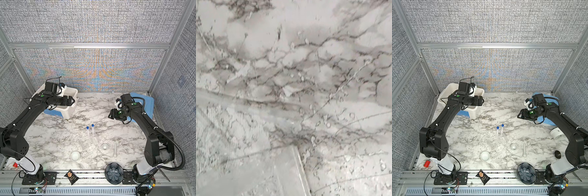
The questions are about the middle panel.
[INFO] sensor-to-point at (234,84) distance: 13.4 inches
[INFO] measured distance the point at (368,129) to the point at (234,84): 6.9 inches
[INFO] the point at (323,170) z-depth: 11.0 inches
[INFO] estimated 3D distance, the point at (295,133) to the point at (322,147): 1.4 inches
